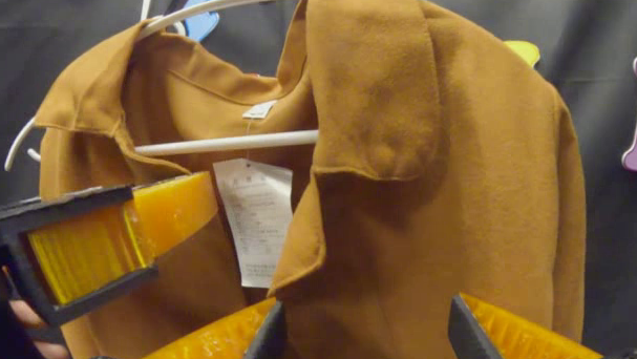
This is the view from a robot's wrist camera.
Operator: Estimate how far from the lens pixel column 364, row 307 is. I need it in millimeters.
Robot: 162 millimeters
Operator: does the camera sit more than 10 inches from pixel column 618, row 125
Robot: yes
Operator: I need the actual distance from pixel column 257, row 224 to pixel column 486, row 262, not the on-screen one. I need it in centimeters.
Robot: 12.2 centimeters
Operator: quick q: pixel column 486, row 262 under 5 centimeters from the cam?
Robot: no
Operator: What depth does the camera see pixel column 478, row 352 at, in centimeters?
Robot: 9.1 centimeters
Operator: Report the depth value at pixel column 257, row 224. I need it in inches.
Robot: 7.4 inches
